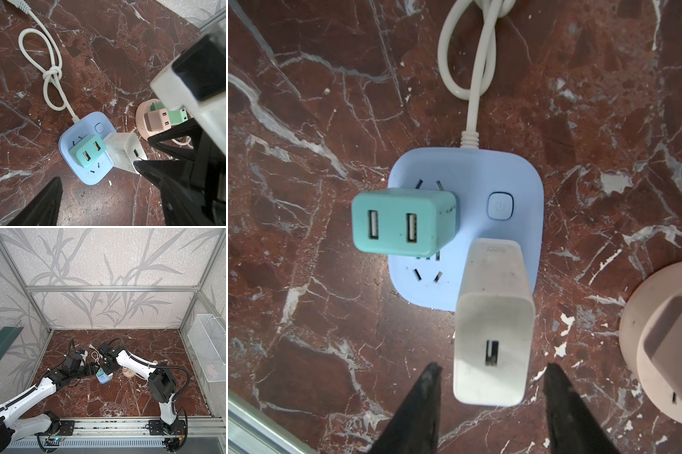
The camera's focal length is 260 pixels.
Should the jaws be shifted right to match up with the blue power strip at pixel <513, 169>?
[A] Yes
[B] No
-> A
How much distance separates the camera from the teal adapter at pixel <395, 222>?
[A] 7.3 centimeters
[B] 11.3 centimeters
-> B
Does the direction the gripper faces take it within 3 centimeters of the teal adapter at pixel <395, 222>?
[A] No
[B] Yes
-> A
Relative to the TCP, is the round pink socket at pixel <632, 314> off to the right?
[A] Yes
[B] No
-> A
